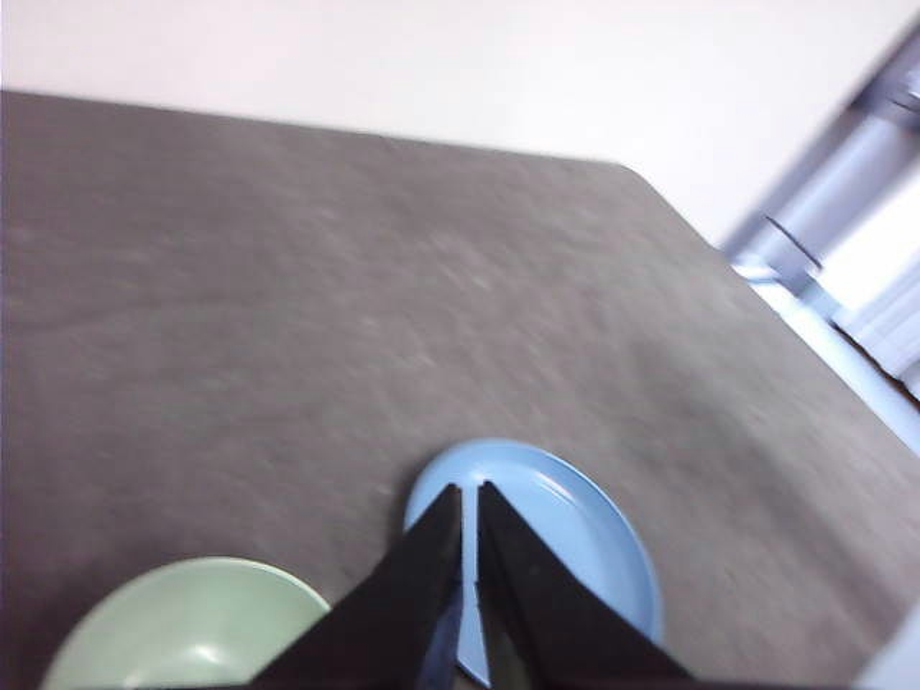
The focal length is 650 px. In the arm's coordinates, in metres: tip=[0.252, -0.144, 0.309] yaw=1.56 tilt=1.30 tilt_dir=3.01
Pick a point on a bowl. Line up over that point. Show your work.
Bowl: pixel (187, 633)
Where the gripper would land: below the picture
Gap right in the picture ≈ -0.048 m
Gap up in the picture ≈ 0.103 m
Picture right, in the arm's axes = (cos(yaw), sin(yaw)) = (cos(1.56), sin(1.56)) = (0.011, 1.000)
Picture up, in the arm's axes = (-sin(yaw), cos(yaw)) = (-1.000, 0.011)
Move = gap right × picture right + gap up × picture up = -0.048 × (0.011, 1.000) + 0.103 × (-1.000, 0.011) = (-0.104, -0.047) m
Goal = tip + move = (0.252, -0.144) + (-0.104, -0.047) = (0.148, -0.191) m
Length of the move = √((-0.104)² + (-0.047)²) = 0.114 m
Lined up already (within 0.02 m)? 0.114 ≥ 0.02, so no
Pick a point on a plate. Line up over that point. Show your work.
Plate: pixel (575, 541)
Where the gripper would land: below the picture
Gap right in the picture ≈ 0.209 m
Gap up in the picture ≈ 0.237 m
Picture right, in the arm's axes = (cos(yaw), sin(yaw)) = (cos(1.56), sin(1.56)) = (0.011, 1.000)
Picture up, in the arm's axes = (-sin(yaw), cos(yaw)) = (-1.000, 0.011)
Move = gap right × picture right + gap up × picture up = 0.209 × (0.011, 1.000) + 0.237 × (-1.000, 0.011) = (-0.235, 0.212) m
Goal = tip + move = (0.252, -0.144) + (-0.235, 0.212) = (0.017, 0.068) m
Length of the move = √((-0.235)² + 0.212²) = 0.316 m
Lined up already (within 0.02 m)? 0.316 ≥ 0.02, so no
